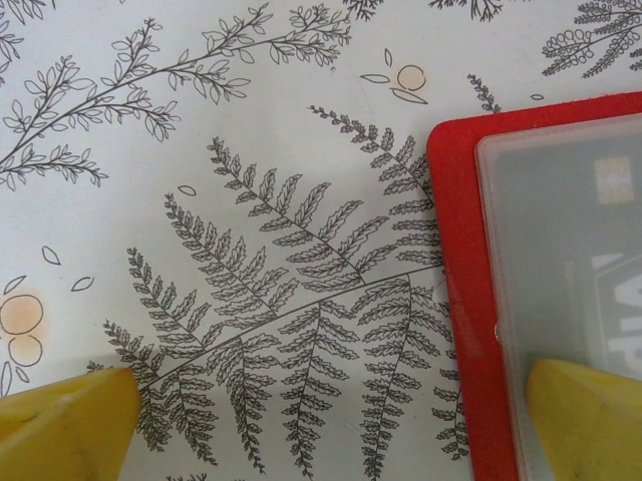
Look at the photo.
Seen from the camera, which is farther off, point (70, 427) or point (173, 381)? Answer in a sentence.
It would be point (173, 381).
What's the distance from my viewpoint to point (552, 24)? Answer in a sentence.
It's 4.1 inches away.
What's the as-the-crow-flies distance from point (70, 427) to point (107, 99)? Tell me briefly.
Around 3.3 inches.
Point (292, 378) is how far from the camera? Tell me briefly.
Roughly 4.1 inches.
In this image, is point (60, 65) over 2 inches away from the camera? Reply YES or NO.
YES.
